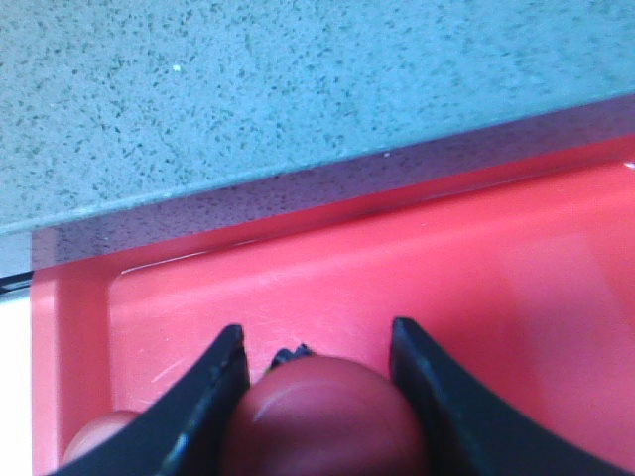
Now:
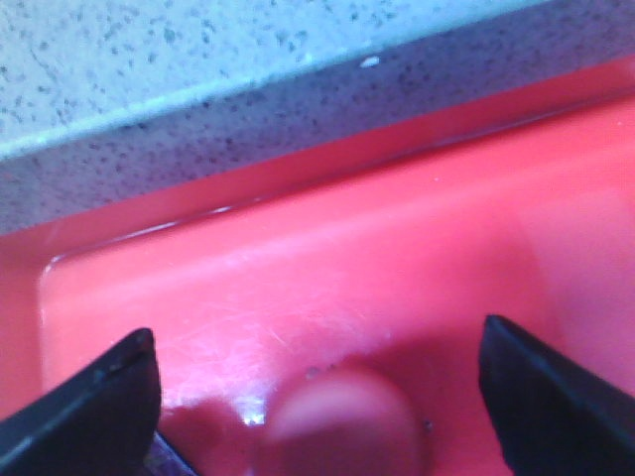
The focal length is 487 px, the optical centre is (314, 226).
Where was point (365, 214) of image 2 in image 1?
[367, 249]
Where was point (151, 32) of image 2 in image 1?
[242, 128]
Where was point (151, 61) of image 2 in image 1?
[242, 148]
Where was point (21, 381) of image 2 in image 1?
[97, 366]
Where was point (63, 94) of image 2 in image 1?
[183, 165]
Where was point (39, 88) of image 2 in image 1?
[166, 160]
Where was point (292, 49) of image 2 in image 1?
[334, 146]
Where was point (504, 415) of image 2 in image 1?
on the gripper
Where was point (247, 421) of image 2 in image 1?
hidden
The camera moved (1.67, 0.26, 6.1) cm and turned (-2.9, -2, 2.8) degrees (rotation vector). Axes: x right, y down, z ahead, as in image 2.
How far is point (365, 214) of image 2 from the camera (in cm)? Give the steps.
Same point in image 1: (367, 249)
Lens distortion: small
Corrected for the turn = (367, 249) rotated by (2.9, 2, -2.8) degrees = (385, 221)
Disparity in x = 385 − 365 = 20 px
Pixels from centre = 385 − 314 = 71 px
Depth = (focal length × move right − pixels from centre × move ahead) / disparity = (487 × 1.67 − 71 × 6.1) / 20 = (813.29 − 433.1) / 20 = 380.19 / 20 = 19.0 cm
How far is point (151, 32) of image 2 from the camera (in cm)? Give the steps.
Same point in image 1: (242, 128)
Lens distortion: small
Corrected for the turn = (242, 128) rotated by (2.9, 2, -2.8) degrees = (253, 106)
Disparity in x = 253 − 151 = 102 px
Pixels from centre = 253 − 314 = -61 px
Depth = (focal length × move right − pixels from centre × move ahead) / disparity = (487 × 1.67 − (-61) × 6.1) / 102 = (813.29 − (-372.1)) / 102 = 1185.39 / 102 = 11.6 cm
